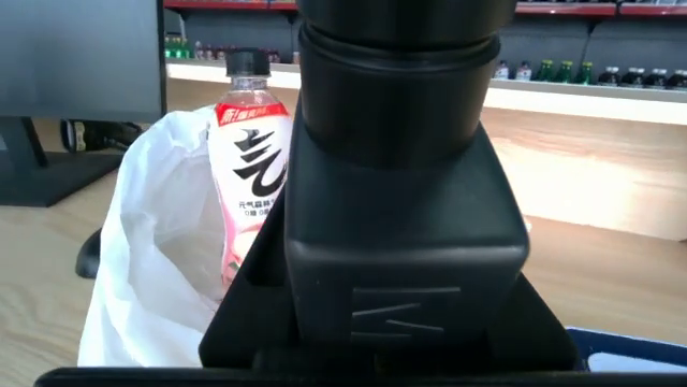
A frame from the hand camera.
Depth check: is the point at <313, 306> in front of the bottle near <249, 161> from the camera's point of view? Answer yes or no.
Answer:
Yes
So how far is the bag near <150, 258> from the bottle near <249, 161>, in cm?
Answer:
11 centimeters
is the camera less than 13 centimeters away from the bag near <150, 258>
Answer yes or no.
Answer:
No
